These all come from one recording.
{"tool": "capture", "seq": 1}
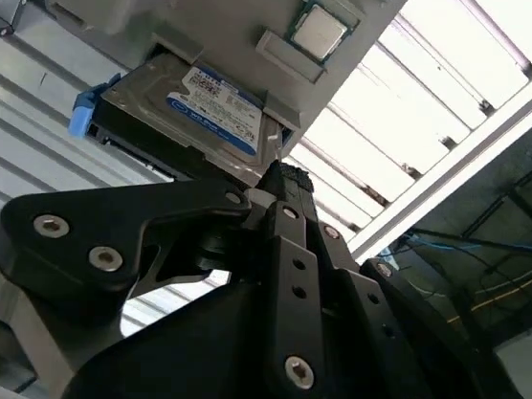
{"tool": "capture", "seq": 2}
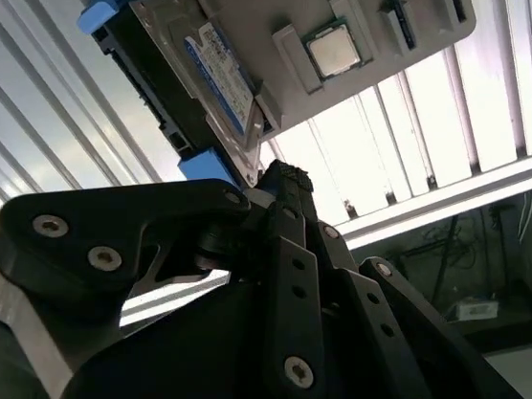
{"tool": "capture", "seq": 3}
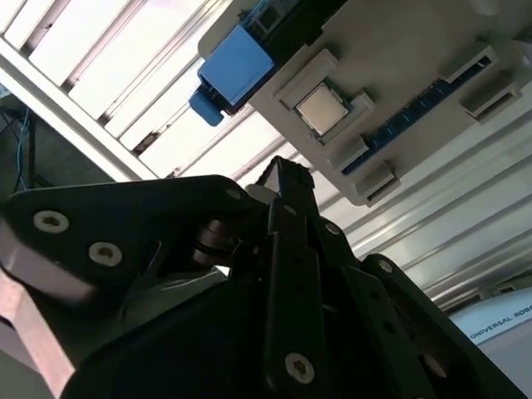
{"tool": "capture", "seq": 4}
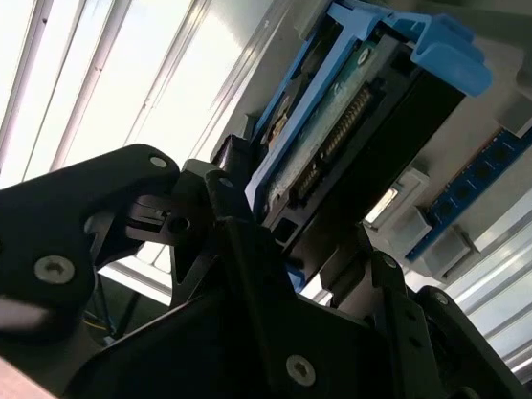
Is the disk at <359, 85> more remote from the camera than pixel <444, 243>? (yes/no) no
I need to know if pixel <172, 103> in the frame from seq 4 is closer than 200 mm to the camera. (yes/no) no
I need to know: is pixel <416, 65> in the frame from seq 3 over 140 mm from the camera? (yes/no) yes
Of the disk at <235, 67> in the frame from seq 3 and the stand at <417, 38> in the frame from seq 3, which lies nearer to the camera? the disk
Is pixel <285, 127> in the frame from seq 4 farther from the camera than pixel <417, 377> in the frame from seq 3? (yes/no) yes
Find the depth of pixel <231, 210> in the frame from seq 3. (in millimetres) 107 mm
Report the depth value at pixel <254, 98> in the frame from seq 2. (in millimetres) 284 mm
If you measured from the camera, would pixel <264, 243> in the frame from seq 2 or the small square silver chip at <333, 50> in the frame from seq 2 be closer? pixel <264, 243> in the frame from seq 2
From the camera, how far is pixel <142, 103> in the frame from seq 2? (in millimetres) 333 mm
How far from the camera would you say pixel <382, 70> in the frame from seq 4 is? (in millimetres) 94 mm
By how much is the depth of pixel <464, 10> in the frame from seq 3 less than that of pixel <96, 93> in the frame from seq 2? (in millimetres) 51 mm
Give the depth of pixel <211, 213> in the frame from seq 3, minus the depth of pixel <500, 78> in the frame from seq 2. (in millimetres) -207 mm
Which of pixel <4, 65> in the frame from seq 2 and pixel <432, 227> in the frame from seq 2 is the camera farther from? pixel <432, 227> in the frame from seq 2
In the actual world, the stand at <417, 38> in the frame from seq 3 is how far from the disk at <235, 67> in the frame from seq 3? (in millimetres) 195 mm
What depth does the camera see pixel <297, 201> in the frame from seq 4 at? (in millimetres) 108 mm
